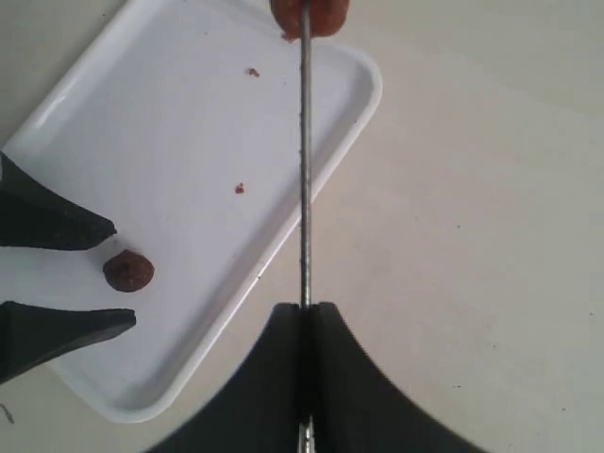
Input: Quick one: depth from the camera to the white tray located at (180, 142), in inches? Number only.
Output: 11.8
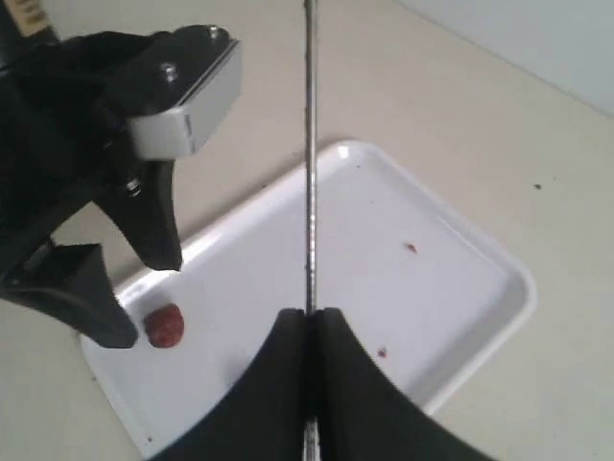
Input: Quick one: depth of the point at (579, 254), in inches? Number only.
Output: 13.2
